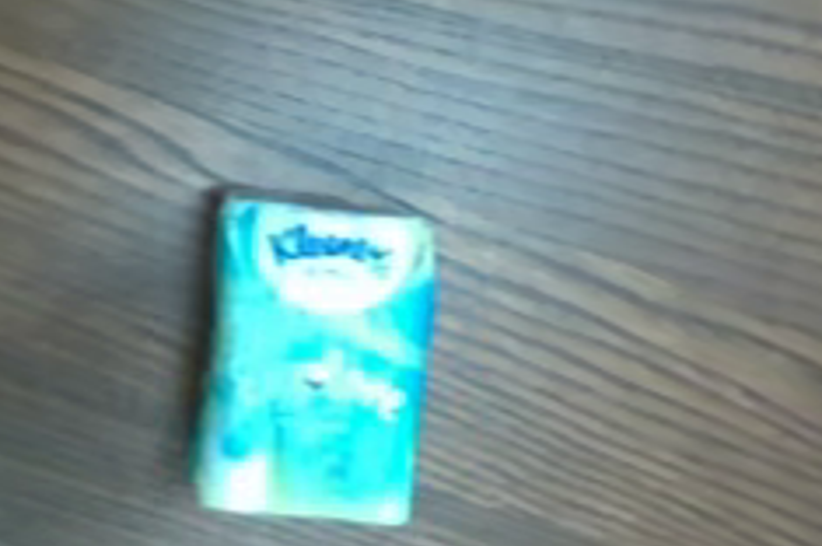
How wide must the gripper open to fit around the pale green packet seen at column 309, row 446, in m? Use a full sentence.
The estimated width of the pale green packet seen at column 309, row 446 is 0.050 m.

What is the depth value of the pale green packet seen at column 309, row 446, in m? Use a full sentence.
The camera is separated from the pale green packet seen at column 309, row 446 by 0.269 m.

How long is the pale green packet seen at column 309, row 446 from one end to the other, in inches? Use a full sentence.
In the real world, the longest dimension of the pale green packet seen at column 309, row 446 is about 2.9 in.

